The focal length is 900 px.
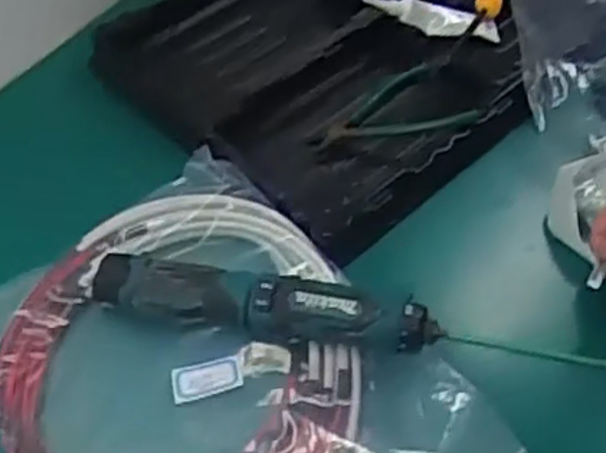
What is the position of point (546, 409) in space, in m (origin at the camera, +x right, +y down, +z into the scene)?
(0.182, 0.136, 0.674)

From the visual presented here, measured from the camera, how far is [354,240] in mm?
756

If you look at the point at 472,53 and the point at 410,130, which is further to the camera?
the point at 472,53

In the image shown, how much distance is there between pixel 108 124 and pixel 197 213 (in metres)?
0.128

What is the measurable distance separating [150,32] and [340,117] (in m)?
0.220

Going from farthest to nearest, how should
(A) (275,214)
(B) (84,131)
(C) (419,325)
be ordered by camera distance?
(B) (84,131)
(A) (275,214)
(C) (419,325)

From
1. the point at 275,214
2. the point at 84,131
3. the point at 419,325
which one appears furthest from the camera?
the point at 84,131

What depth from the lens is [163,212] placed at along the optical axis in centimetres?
76.2

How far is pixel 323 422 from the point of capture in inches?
25.69

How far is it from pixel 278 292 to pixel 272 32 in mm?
346

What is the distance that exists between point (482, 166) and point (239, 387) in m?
0.300

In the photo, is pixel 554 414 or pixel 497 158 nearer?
pixel 554 414

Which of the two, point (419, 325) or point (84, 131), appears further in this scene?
point (84, 131)

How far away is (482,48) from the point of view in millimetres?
882

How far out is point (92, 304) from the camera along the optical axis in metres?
0.722

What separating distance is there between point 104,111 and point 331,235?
0.823 ft

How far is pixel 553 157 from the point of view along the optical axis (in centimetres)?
81.2

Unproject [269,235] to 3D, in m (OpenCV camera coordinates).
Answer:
(-0.027, 0.007, 0.740)

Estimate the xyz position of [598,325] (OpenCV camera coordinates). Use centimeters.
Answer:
(23.2, 7.8, 70.4)

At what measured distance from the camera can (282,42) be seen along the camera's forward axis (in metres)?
0.904

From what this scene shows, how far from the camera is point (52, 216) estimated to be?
0.820 m

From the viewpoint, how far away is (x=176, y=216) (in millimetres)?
761

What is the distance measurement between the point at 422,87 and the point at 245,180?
22.6 centimetres
